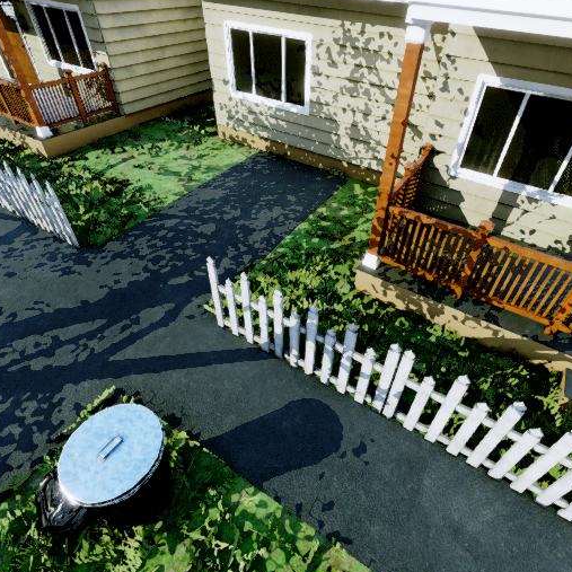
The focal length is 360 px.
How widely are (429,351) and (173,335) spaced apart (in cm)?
312

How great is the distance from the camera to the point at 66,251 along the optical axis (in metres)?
5.78

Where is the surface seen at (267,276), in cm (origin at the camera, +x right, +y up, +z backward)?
(-24, 15, -519)

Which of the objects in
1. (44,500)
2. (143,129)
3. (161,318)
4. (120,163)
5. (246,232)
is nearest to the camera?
(44,500)

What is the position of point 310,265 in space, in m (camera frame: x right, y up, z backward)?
(0.39, 0.32, -5.41)

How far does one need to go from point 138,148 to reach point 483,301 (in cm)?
773

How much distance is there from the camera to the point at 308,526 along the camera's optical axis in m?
3.16

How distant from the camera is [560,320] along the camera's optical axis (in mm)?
3745

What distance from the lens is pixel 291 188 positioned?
22.9 feet

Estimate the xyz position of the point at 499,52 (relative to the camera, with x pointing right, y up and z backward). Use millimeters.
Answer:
(2592, 2838, -4011)

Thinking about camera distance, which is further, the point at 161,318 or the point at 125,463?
the point at 161,318

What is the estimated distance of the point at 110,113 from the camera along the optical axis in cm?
878

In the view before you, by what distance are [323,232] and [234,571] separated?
442cm

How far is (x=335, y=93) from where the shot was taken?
638 centimetres

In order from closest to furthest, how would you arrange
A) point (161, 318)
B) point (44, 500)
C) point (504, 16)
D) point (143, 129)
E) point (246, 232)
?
1. point (504, 16)
2. point (44, 500)
3. point (161, 318)
4. point (246, 232)
5. point (143, 129)

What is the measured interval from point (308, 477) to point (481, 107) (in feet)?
16.1

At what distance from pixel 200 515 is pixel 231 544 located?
358mm

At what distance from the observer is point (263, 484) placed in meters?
3.39

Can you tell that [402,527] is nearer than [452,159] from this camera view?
Yes

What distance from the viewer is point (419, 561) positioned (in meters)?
2.96

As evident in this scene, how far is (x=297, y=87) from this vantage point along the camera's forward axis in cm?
679

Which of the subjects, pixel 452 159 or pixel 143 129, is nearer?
pixel 452 159

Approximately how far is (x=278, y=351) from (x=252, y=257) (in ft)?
5.98
